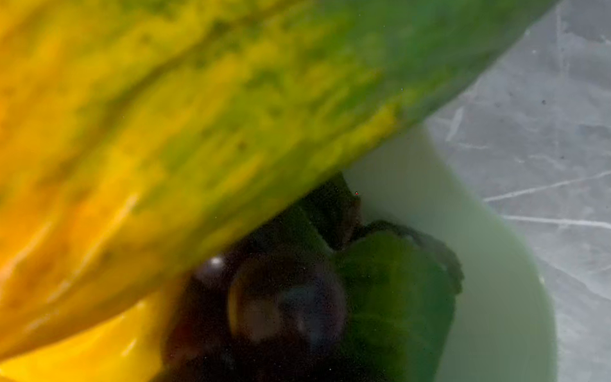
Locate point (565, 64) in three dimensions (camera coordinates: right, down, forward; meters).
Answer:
(0.086, -0.040, 0.140)

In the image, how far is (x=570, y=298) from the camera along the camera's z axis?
0.160m

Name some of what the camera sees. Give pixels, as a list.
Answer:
- long green-orange papaya (175, 46)

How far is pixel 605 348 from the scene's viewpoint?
16.5 cm

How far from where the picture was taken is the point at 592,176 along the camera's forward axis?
14.9cm

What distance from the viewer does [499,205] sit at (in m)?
0.152

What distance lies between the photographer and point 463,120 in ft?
0.475

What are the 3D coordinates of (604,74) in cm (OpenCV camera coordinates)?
(10.0, -3.7, 14.1)

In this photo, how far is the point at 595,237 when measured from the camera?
0.507 feet

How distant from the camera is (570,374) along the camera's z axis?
0.548 feet

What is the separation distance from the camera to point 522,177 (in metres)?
0.149
